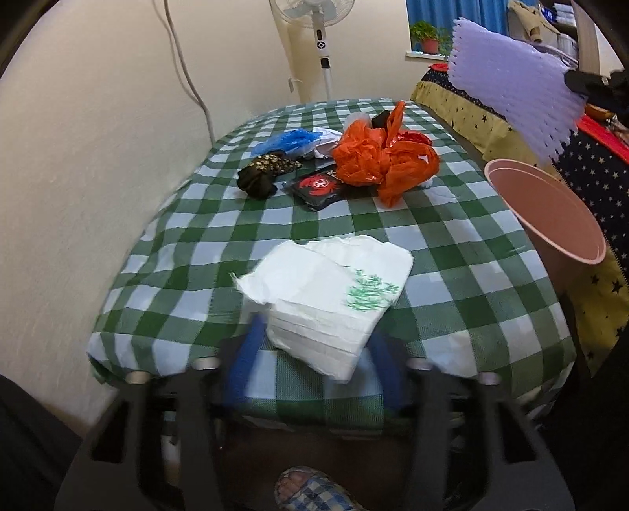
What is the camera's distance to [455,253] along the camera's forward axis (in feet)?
0.597

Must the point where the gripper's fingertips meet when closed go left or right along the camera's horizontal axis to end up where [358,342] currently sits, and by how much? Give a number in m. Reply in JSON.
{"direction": "right", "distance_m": 0.019}

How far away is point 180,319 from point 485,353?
22.0 centimetres

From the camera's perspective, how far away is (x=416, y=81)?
124.4 centimetres

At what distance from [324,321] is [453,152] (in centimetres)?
33.1

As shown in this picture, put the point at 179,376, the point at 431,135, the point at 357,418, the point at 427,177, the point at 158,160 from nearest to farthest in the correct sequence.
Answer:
the point at 179,376, the point at 357,418, the point at 427,177, the point at 158,160, the point at 431,135

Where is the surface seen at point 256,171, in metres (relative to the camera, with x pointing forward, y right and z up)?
(0.269, -0.069, 0.101)

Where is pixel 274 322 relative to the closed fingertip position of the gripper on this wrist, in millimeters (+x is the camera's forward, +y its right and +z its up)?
(-14, -19, 2)

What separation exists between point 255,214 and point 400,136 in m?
0.194

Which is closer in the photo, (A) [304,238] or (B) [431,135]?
(A) [304,238]

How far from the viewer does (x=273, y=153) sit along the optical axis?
0.294 metres

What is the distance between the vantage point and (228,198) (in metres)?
0.290

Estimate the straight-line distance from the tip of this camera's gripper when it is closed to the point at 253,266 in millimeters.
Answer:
91

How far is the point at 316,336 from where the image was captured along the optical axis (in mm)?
108

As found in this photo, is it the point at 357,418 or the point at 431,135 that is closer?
the point at 357,418

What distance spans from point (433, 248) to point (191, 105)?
18.66 inches

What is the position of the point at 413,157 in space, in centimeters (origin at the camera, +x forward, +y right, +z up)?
(20.9, 9.7, 9.8)

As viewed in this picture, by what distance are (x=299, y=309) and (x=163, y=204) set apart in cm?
31.7

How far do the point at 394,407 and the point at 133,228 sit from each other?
34.5cm

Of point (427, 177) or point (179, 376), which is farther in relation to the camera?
point (427, 177)

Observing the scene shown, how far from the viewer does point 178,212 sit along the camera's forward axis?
268 mm

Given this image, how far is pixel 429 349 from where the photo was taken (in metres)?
0.130

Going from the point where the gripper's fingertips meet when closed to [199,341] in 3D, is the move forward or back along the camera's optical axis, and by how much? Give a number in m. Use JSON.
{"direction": "forward", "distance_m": 0.022}

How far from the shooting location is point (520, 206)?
0.339 meters

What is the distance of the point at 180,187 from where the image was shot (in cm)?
33.8

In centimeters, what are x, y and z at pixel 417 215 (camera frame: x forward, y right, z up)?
(22.3, 10.2, 4.1)

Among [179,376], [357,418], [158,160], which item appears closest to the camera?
[179,376]
